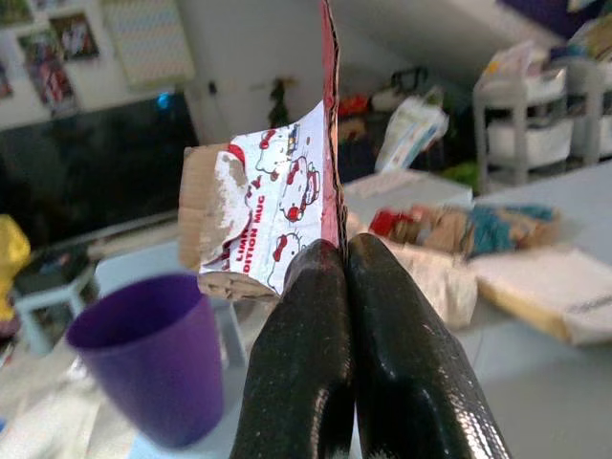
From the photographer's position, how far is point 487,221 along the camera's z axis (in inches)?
17.11

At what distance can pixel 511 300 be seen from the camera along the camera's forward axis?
330 millimetres

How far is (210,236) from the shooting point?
182 millimetres

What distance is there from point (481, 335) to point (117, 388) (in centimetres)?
77.9

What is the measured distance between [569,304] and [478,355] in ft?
0.29

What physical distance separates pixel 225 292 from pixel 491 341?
227mm

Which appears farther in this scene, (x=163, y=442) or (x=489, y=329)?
(x=163, y=442)

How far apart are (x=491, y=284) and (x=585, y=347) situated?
3.69 inches

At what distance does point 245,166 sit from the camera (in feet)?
0.62

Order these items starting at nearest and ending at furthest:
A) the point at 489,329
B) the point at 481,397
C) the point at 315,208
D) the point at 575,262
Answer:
1. the point at 481,397
2. the point at 315,208
3. the point at 489,329
4. the point at 575,262

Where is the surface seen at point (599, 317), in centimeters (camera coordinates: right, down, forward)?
(21.3, 6.6, 28.0)

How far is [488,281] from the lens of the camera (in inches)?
14.11

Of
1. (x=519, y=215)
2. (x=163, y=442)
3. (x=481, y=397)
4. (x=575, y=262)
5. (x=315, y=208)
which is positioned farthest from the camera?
(x=163, y=442)

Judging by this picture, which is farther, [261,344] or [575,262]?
[575,262]

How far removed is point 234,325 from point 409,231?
746 mm

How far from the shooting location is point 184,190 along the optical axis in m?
0.20

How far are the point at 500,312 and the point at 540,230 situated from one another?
0.446 ft

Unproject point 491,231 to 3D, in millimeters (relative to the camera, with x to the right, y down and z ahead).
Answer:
(202, 6, 419)

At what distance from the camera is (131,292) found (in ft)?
3.10

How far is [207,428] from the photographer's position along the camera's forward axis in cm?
89.8

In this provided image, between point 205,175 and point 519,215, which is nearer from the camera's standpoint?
point 205,175

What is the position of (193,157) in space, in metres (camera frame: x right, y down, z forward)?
(-0.059, -0.037, 0.207)

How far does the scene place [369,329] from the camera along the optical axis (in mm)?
63
